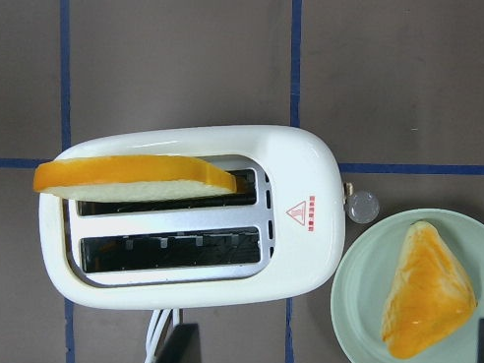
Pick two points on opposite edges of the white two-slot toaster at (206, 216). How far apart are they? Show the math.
Actual size ≈ 21.9 cm
Opposite edges: (40, 229), (343, 206)
Size in the image = √((343 - 40)² + (229 - 206)²) = 304 px
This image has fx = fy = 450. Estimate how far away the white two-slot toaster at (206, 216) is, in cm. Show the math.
Distance = focal length × actual size / size in the image = 450 × 21.9 / 304 = 32.4 cm
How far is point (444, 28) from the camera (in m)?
0.474
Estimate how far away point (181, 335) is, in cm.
13.4
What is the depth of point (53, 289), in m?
0.503
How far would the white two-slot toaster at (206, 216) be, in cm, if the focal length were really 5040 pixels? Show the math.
Distance = focal length × actual size / size in the image = 5040 × 21.9 / 304 = 363.1 cm
